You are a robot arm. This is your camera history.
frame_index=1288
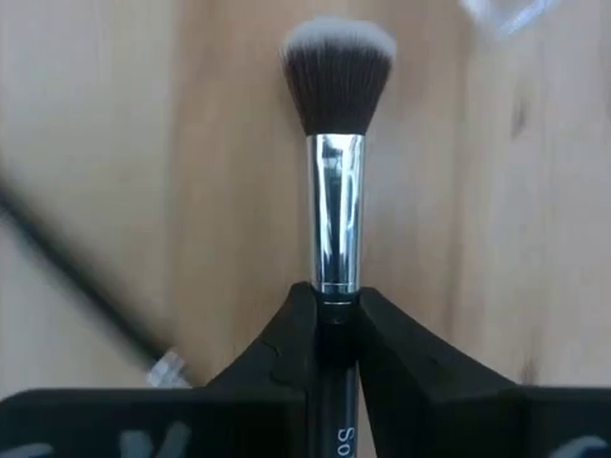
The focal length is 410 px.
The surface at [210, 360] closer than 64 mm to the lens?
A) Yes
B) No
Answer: B
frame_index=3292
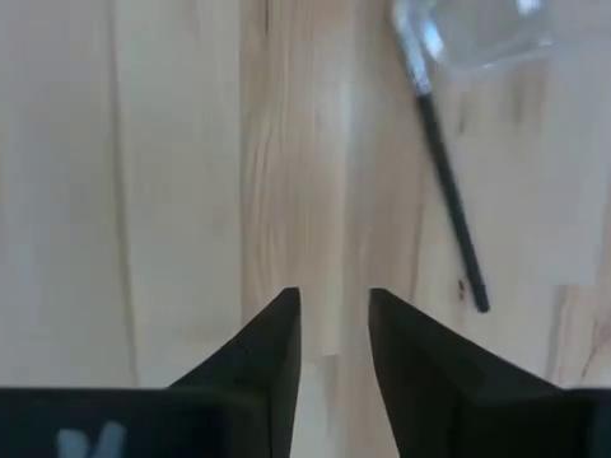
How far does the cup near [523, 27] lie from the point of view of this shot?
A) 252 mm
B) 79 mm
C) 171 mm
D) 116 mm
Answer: C
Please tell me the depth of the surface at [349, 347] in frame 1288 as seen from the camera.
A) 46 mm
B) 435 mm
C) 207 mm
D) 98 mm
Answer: D
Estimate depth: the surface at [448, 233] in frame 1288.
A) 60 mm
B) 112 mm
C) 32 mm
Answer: B
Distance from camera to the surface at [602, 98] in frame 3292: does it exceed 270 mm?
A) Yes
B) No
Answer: B
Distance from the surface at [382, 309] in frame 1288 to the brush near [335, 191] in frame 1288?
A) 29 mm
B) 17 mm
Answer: A
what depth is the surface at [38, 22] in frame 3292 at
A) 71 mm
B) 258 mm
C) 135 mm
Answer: C
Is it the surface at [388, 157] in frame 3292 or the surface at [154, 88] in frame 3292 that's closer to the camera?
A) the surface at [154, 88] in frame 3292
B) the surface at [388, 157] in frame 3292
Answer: A
